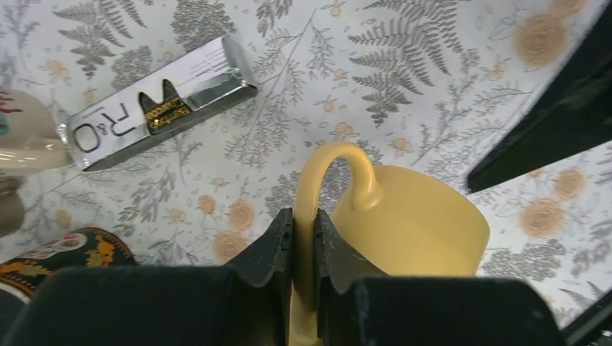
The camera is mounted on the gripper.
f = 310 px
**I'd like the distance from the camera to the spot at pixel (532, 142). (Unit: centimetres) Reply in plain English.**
The spot at pixel (532, 142) is at a depth of 13.5 cm.

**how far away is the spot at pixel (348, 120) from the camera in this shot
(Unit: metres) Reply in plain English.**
In camera coordinates, the spot at pixel (348, 120) has a depth of 0.308 m.

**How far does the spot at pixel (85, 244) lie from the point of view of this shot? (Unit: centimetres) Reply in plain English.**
The range from the camera to the spot at pixel (85, 244) is 31.7 cm.

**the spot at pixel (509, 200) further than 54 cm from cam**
Nope

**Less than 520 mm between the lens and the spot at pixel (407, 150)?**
Yep

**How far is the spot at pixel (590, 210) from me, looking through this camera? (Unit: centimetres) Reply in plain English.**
The range from the camera to the spot at pixel (590, 210) is 30.7 cm.

